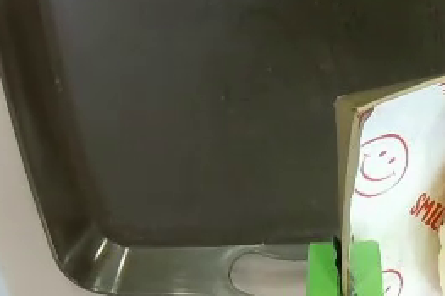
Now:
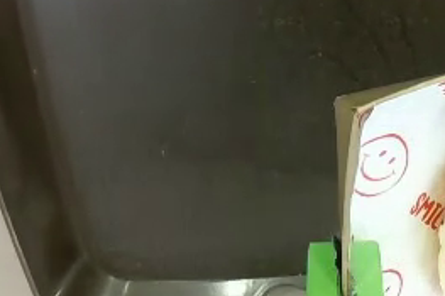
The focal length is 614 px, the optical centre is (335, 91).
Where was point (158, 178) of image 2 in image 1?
[151, 161]
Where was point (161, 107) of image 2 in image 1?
[153, 106]
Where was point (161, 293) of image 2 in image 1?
[153, 255]
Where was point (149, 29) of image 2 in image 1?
[143, 47]
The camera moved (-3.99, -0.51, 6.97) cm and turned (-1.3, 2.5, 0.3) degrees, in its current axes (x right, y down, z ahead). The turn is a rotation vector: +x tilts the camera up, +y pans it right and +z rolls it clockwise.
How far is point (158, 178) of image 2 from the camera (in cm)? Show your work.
Same point in image 1: (151, 161)
Lens distortion: too large to triangulate
Estimated depth ≈ 25.2 cm
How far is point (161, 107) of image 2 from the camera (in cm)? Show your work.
Same point in image 1: (153, 106)
Lens distortion: too large to triangulate
Estimated depth ≈ 24.0 cm
